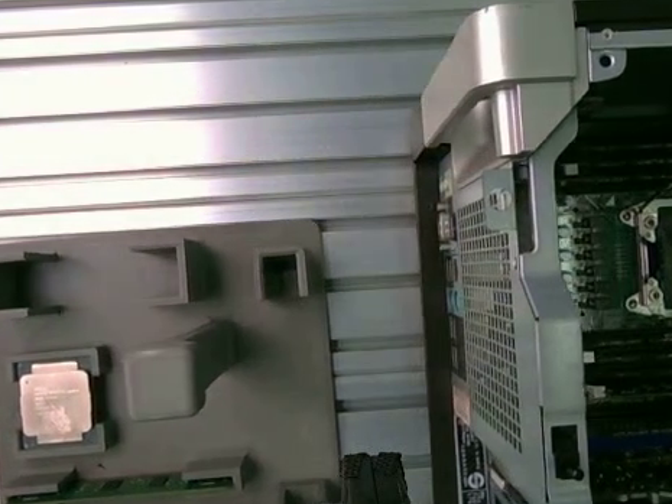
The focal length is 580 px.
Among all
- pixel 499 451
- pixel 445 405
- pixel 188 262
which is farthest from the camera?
pixel 445 405

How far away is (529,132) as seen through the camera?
215 millimetres

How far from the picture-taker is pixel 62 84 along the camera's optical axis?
0.38 meters

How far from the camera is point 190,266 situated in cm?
34.0

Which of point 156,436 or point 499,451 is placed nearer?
point 499,451

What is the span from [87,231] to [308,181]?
0.15 m

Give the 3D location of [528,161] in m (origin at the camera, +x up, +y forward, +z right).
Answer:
(0.036, 0.228, 0.077)

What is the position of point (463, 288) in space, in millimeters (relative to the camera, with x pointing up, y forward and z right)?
(-20, 319, 71)

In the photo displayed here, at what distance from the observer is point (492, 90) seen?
221 millimetres

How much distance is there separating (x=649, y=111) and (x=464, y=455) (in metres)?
0.24

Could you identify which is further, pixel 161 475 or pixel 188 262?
pixel 161 475

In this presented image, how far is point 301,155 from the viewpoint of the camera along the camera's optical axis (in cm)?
38.0

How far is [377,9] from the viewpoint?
0.38 metres

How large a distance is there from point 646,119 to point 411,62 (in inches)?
6.11

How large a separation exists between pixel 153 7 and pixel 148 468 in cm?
30.3

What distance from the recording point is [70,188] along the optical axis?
0.38 meters

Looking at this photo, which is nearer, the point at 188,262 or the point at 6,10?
the point at 188,262

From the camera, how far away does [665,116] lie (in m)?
0.36

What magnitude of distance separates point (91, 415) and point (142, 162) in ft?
0.54

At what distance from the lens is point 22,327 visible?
14.47 inches

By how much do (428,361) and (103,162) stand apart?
0.25 metres

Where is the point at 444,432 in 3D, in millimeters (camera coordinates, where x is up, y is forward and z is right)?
(-114, 359, 68)

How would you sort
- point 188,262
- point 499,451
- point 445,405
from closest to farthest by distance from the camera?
point 499,451 → point 188,262 → point 445,405
